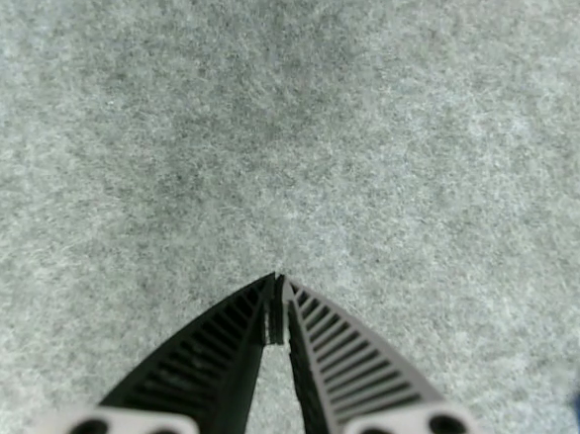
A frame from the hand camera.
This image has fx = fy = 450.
camera-to-spot at <162, 296> distance: 176mm.
measured depth of the spot at <63, 7>: 170mm.
the spot at <448, 303> depth from viewpoint: 185mm.
depth of the spot at <83, 312>: 174mm.
sensor-to-spot at <95, 237> distance: 174mm.
measured depth of the spot at <25, 243>: 172mm.
